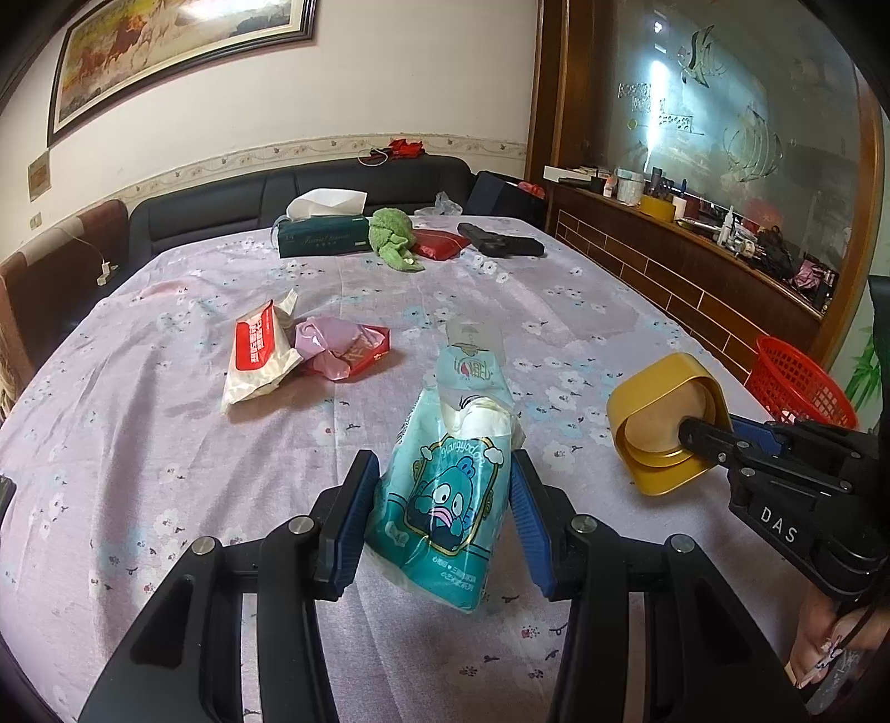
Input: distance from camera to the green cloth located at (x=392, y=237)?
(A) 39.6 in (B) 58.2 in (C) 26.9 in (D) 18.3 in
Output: D
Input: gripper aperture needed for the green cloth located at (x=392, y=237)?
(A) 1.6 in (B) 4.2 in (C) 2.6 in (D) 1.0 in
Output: C
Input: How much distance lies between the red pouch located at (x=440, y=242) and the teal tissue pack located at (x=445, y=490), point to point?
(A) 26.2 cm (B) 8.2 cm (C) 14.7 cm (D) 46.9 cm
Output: D
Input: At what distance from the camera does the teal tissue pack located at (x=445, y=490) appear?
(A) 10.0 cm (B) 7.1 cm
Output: A
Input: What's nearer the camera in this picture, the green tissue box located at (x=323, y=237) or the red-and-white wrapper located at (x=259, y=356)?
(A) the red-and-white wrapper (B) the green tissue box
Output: A
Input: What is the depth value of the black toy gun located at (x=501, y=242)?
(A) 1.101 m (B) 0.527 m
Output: B
